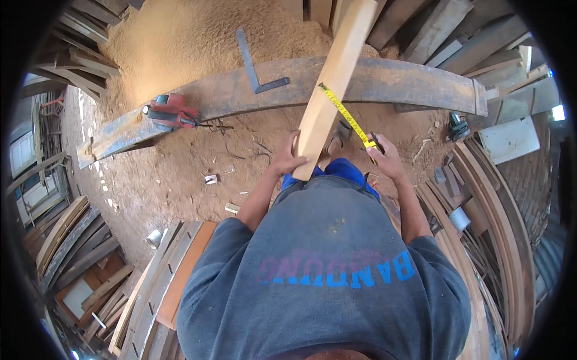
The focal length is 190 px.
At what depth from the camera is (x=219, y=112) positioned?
0.637 meters

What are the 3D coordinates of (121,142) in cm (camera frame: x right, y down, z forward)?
(-91.8, -22.0, 68.2)

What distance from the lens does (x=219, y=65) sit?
76.9 centimetres

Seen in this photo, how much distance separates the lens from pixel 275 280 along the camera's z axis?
8.18 inches

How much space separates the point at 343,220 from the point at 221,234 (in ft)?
0.781

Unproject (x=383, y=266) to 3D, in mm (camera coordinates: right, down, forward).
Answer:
(129, 114, 210)

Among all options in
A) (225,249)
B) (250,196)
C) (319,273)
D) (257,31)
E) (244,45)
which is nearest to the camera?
(319,273)

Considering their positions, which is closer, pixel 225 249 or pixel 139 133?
pixel 225 249

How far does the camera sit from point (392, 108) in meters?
1.096

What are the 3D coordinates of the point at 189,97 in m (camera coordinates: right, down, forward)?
(-0.403, -0.348, 0.614)

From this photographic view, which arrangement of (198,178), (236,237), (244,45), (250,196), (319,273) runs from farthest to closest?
(198,178) > (244,45) > (250,196) > (236,237) > (319,273)

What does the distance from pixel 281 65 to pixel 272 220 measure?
1.788 ft

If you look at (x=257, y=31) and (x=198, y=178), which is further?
(x=198, y=178)

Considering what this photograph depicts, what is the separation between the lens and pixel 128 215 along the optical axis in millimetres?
1738

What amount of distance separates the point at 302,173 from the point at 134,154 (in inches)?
74.84

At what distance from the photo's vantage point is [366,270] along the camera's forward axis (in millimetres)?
209

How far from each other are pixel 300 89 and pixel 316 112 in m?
0.139

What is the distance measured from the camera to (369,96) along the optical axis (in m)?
0.579

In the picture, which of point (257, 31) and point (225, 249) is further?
point (257, 31)

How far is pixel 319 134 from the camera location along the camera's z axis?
527 mm

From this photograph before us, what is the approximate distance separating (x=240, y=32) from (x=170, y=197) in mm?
1600

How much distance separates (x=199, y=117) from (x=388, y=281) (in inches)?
29.79

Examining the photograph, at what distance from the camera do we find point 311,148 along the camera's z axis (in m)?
0.538
